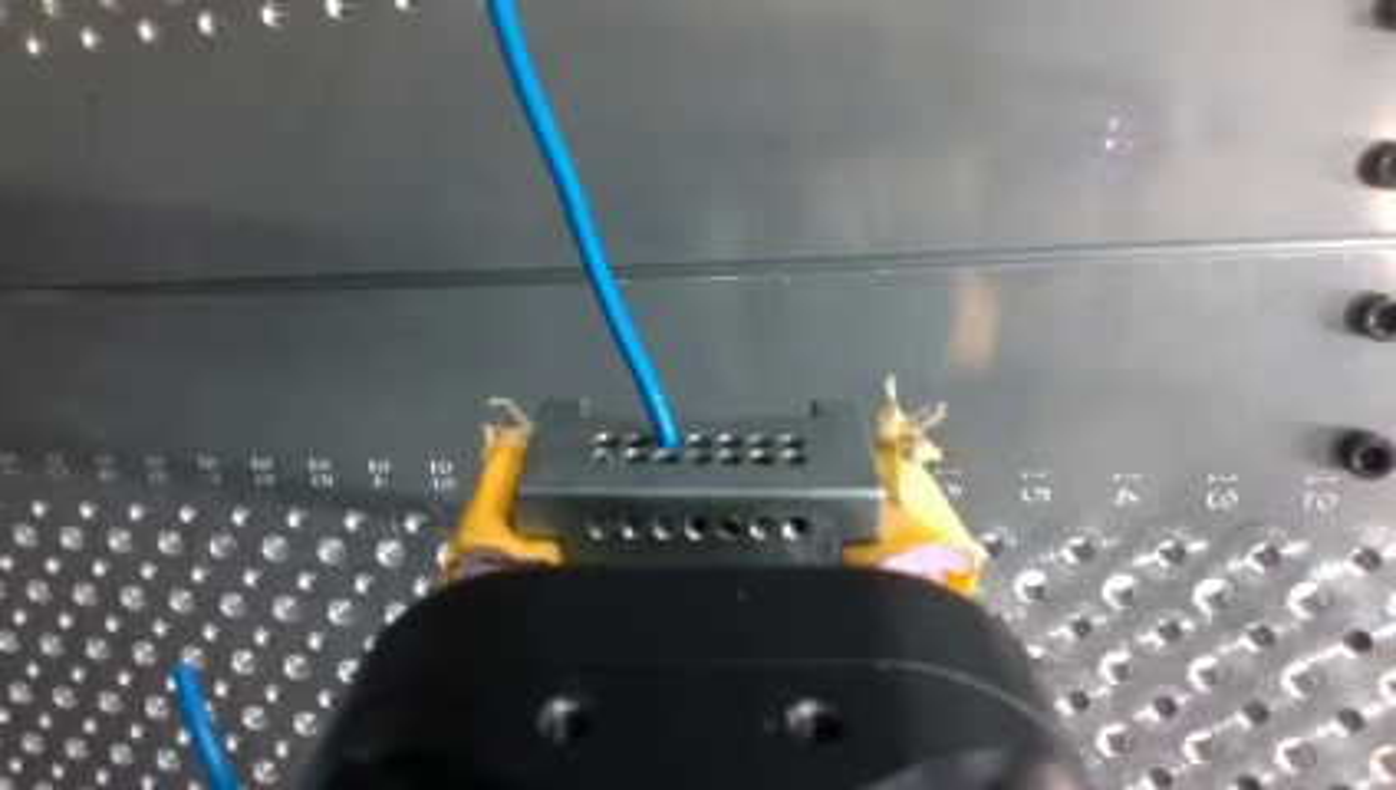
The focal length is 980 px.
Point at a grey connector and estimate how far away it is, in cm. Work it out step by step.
Position in the image: (693, 469)
Opposite edges: (521, 480), (877, 480)
Size in the image = 877 − 521 = 356 px
Physical size ≈ 4.3 cm
Depth = focal length × physical size ÷ size in the image = 980 × 4.3 ÷ 356 = 11.8 cm
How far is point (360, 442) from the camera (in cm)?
29.1
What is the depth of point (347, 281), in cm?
27.9
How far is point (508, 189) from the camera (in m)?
0.258
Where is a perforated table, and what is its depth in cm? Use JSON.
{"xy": [1022, 162], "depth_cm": 22.1}
